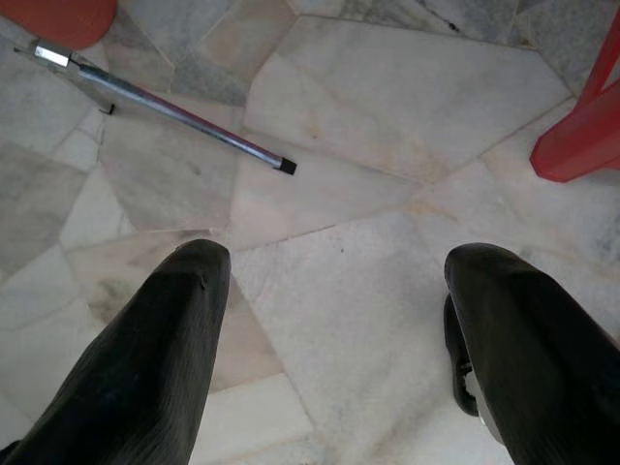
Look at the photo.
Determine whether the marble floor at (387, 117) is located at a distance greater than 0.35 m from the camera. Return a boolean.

True

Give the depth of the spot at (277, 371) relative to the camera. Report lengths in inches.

The depth is 26.2 in.

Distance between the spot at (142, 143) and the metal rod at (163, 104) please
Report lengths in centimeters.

26.7 cm or so.

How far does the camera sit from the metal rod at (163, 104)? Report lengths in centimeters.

About 51.8 cm from the camera.

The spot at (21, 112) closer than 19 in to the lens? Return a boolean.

False

